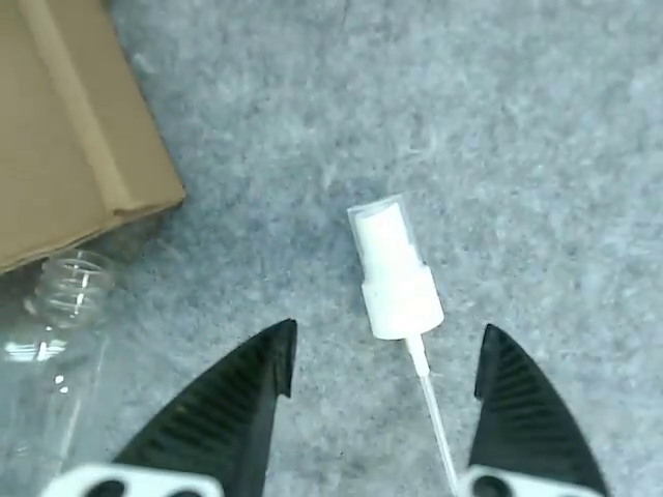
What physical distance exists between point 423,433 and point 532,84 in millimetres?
122

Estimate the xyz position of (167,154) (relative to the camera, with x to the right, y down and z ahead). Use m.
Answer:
(-0.056, -0.030, 0.149)

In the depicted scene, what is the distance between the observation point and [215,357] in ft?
0.54

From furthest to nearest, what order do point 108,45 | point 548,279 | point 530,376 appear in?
1. point 548,279
2. point 108,45
3. point 530,376

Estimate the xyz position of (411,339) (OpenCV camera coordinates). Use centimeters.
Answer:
(2.2, 2.9, 15.0)

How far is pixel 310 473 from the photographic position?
0.17 metres

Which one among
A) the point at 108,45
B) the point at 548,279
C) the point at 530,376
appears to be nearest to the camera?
the point at 530,376

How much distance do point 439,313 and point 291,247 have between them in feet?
0.17

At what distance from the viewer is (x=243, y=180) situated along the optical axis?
0.15 m

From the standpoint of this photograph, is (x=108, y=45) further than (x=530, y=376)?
Yes

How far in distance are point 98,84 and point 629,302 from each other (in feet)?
0.56

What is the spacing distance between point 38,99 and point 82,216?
0.092ft

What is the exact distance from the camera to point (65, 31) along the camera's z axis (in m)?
0.11

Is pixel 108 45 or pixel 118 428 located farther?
pixel 118 428

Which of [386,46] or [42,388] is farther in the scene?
[42,388]

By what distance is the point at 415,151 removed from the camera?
0.15 meters

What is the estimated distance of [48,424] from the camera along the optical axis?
0.567 ft

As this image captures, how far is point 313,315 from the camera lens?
0.524ft

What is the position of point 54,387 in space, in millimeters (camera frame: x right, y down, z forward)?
(-105, 50, 170)

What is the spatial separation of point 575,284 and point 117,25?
167 millimetres

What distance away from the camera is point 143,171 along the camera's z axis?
126 mm

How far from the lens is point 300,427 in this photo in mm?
168
